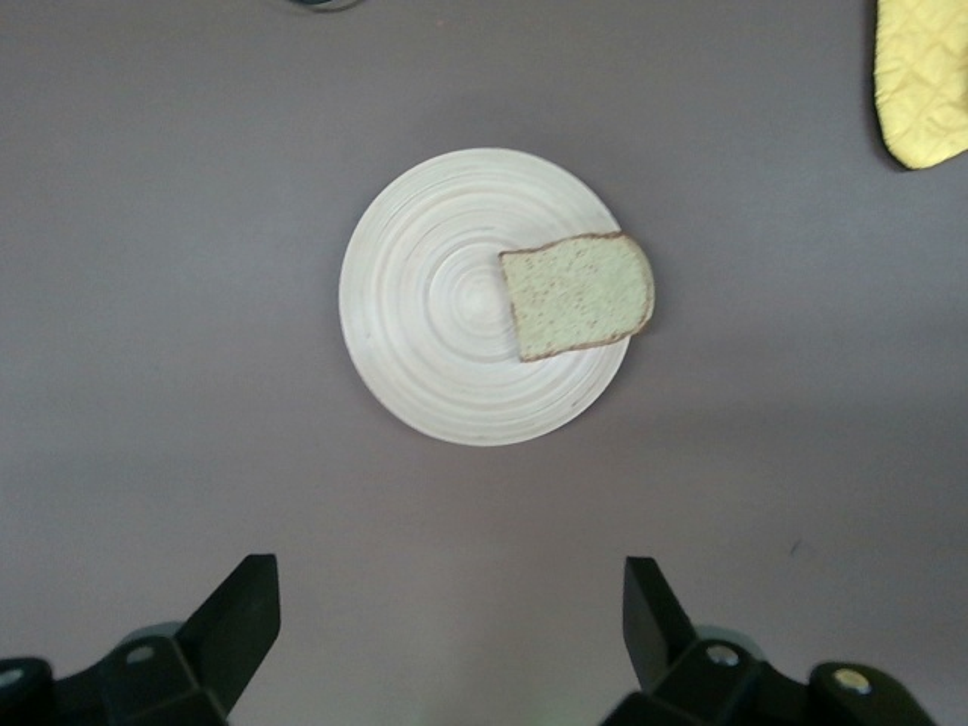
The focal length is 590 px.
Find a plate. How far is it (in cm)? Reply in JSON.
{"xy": [425, 306], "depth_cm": 62.8}
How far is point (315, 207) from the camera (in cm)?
63.5
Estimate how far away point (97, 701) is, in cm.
9.8
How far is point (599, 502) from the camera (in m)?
0.661
